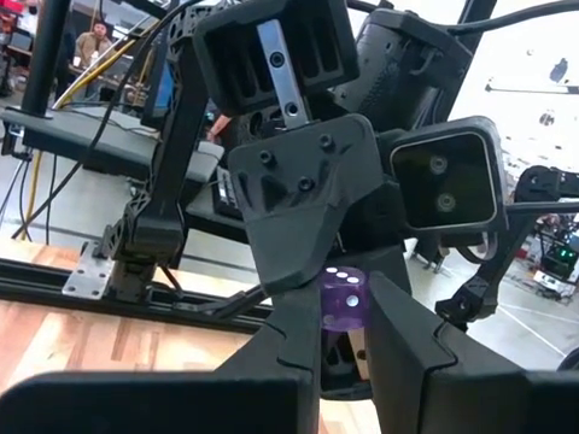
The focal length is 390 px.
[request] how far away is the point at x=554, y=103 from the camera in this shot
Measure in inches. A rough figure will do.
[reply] 162
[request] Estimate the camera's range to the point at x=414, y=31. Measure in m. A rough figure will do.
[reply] 0.21
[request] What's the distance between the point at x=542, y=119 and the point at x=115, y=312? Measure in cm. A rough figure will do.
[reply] 492
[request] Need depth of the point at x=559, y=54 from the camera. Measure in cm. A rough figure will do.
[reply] 402
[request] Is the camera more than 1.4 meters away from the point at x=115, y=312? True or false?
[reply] false
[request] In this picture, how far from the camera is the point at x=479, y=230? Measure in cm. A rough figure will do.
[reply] 18
